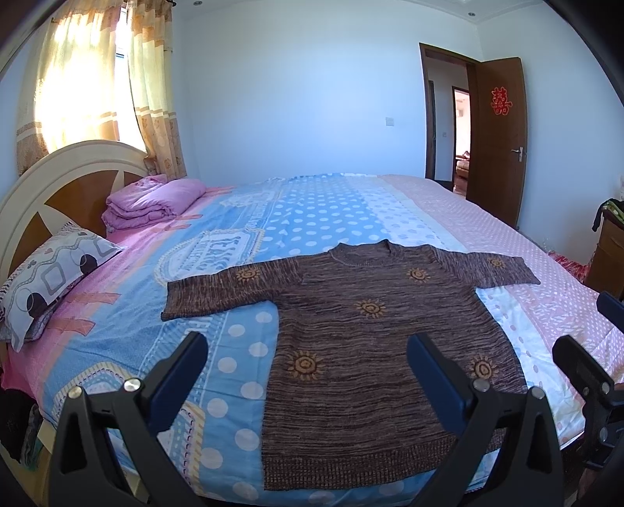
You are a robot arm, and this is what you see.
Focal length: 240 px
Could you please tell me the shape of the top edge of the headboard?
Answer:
Curved, like an arch
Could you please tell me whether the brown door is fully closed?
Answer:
No, it is open.
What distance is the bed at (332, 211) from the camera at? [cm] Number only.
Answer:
86.3
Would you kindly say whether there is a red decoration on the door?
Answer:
Yes, there is.
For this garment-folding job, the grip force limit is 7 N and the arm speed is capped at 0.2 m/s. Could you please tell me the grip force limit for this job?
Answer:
7 N
